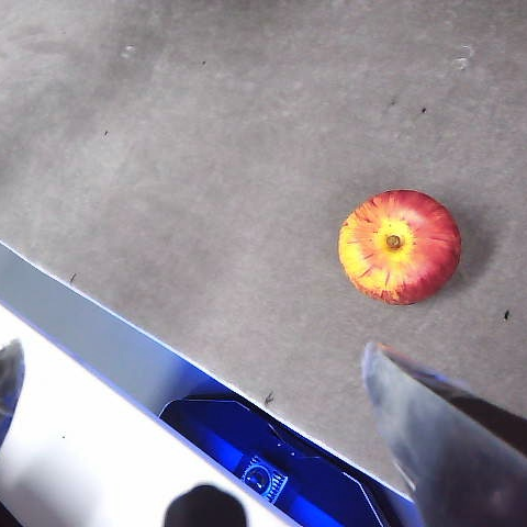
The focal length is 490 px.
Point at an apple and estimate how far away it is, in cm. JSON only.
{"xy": [400, 244], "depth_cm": 29.5}
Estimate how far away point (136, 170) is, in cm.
48.4
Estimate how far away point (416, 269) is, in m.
0.287
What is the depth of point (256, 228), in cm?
40.7
